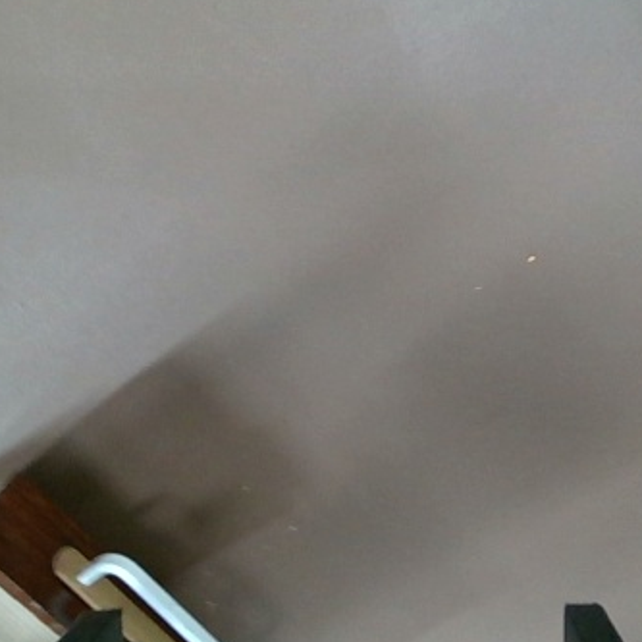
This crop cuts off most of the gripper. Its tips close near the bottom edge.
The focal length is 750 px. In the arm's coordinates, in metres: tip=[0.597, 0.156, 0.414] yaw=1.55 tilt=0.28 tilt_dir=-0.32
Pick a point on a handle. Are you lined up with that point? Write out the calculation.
Handle: pixel (110, 565)
Spot straight below the gripper: (422, 216)
Gap right in the image ≈ -0.206 m
Gap up in the image ≈ -0.207 m
Image right, in the arm's axes = (cos(yaw), sin(yaw)) = (cos(1.55), sin(1.55)) = (0.021, 1.000)
Image up, in the arm's axes = (-sin(yaw), cos(yaw)) = (-1.000, 0.021)
Move = gap right · image right + gap up · image up = -0.206 · (0.021, 1.000) + (-0.207) · (-1.000, 0.021) = (0.203, -0.210) m
New position = tip + move = (0.597, 0.156) + (0.203, -0.210) = (0.800, -0.054) m
Distance to move = √(0.203² + (-0.210)²) = 0.292 m
Lined up (within 0.02 m)? 0.292 ≥ 0.02, so no
